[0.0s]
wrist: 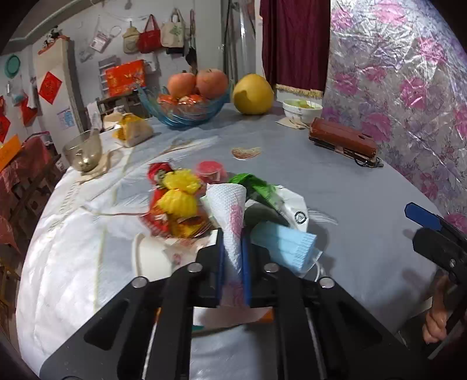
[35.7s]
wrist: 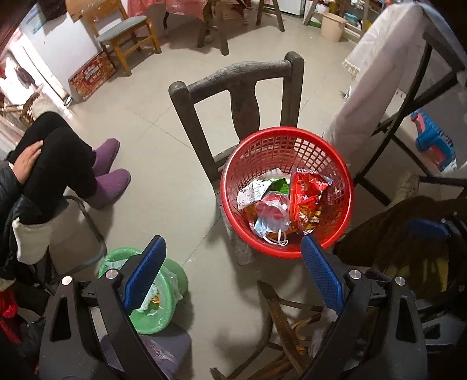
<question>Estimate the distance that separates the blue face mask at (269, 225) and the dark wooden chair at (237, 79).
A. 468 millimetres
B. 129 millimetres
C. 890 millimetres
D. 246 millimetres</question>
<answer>D.</answer>
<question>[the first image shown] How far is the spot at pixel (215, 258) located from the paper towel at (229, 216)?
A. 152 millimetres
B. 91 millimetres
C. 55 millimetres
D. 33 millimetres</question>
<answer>D.</answer>
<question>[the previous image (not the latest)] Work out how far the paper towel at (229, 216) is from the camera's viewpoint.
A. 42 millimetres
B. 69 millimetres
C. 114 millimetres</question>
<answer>C.</answer>
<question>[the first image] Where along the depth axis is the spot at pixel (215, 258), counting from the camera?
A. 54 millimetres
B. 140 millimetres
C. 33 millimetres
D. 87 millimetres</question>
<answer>D.</answer>
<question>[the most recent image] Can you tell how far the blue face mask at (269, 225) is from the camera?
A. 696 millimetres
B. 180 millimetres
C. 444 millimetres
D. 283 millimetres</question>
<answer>D.</answer>
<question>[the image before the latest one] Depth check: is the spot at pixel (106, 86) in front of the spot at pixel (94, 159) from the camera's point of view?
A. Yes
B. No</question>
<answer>B.</answer>
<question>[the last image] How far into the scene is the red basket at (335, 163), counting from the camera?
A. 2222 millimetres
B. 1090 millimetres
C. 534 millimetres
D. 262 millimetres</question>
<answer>D.</answer>
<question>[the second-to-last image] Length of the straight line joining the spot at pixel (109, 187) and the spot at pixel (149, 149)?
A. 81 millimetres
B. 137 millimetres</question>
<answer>B.</answer>
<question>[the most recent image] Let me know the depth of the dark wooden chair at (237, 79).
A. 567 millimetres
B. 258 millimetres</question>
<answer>B.</answer>
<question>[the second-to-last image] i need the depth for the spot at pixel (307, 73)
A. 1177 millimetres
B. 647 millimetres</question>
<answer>B.</answer>
